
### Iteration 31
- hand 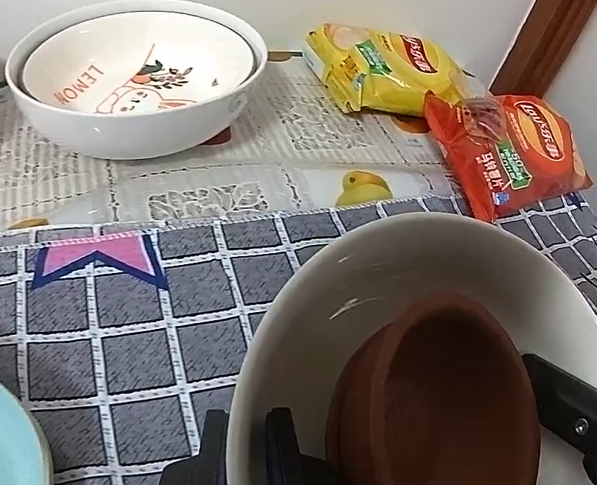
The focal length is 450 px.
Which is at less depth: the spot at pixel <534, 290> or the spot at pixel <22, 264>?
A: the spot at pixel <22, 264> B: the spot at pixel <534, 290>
B
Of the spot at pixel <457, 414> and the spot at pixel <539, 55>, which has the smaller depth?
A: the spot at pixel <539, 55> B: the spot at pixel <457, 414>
B
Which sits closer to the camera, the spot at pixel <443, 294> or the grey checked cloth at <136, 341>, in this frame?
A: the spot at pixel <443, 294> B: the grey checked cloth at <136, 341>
A
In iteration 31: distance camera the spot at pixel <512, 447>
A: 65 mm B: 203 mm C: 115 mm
C

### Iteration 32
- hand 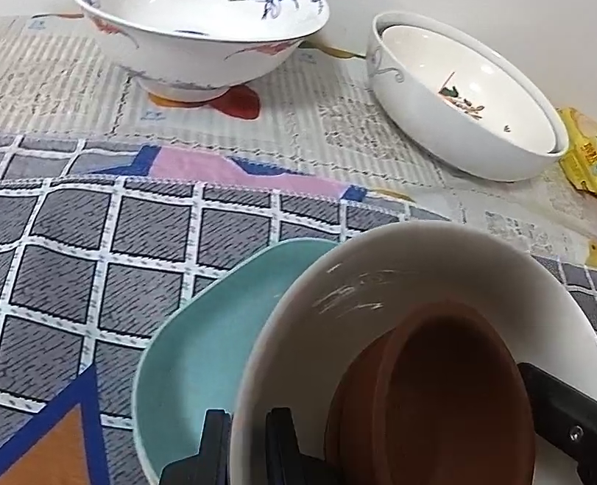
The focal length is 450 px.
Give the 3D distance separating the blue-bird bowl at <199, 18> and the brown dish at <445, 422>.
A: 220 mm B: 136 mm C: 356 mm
C
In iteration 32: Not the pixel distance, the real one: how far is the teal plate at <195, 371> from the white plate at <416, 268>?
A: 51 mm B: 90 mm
B
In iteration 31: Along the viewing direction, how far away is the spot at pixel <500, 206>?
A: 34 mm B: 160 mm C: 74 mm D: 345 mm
D
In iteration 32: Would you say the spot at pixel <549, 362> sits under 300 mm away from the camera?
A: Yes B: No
A
